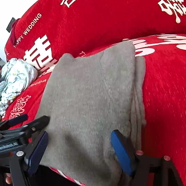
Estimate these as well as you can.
estimated 3D distance, the spot at x=98, y=108 to the garment at x=90, y=99 (centimetres) = 2.1
estimated 3D distance, the spot at x=122, y=94 to the spot at x=91, y=81 (centimetres) = 6.3
estimated 3D distance, the spot at x=43, y=69 to the spot at x=143, y=156 (centimetres) = 81.5
estimated 3D distance, the spot at x=79, y=173 to the spot at x=36, y=124 (centimetres) = 9.7
